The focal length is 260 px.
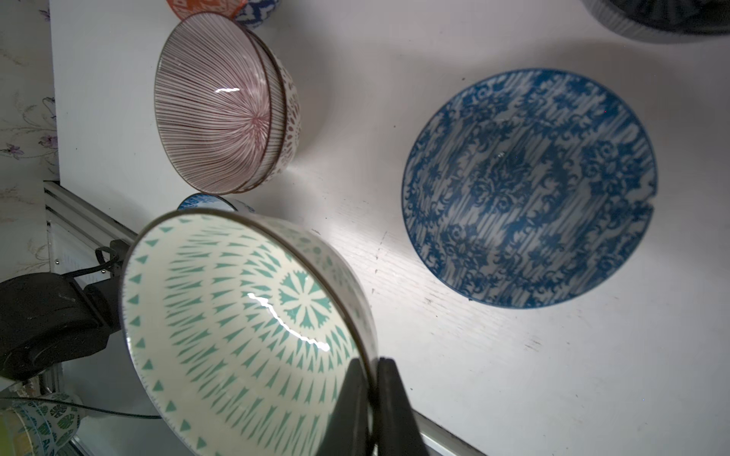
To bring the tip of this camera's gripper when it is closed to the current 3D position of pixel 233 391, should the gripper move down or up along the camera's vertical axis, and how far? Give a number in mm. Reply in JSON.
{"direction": "down", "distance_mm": 28}

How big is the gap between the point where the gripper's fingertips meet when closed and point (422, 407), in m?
0.187

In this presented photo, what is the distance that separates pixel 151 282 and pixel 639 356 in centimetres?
28.8

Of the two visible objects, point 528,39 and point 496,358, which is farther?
point 496,358

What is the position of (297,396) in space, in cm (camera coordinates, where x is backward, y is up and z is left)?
(-13.3, -8.3, 3.6)

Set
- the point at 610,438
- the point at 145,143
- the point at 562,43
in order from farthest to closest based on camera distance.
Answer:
the point at 145,143 → the point at 610,438 → the point at 562,43

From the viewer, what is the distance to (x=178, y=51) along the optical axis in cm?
18.8

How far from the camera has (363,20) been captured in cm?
20.1

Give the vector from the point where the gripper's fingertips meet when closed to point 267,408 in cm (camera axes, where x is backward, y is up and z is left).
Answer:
(-3.5, -3.6, 5.1)

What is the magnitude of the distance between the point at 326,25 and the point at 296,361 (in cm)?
23.6

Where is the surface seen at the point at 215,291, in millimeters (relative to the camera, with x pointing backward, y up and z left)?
(-132, -31, 77)

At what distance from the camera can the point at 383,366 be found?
8.8 centimetres

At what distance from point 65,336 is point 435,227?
36.9cm

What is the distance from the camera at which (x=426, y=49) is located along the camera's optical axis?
0.188m

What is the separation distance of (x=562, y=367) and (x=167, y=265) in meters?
0.258

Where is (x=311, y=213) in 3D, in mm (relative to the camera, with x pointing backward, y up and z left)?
(-249, 12, 53)

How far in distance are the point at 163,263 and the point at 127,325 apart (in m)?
0.029

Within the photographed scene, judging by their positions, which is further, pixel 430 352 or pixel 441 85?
pixel 430 352

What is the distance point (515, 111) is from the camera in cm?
15.2

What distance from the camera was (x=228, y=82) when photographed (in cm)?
21.6

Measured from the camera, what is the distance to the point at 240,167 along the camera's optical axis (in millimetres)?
220

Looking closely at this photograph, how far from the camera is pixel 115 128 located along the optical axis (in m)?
0.346

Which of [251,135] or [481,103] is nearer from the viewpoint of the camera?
[481,103]

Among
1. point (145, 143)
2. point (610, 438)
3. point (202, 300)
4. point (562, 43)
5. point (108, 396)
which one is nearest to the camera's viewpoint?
point (202, 300)

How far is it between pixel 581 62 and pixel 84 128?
1.925 feet

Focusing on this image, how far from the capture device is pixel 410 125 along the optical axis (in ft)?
0.659

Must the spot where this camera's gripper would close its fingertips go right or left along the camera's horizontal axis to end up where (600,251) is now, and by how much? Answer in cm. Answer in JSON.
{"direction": "right", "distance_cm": 12.0}
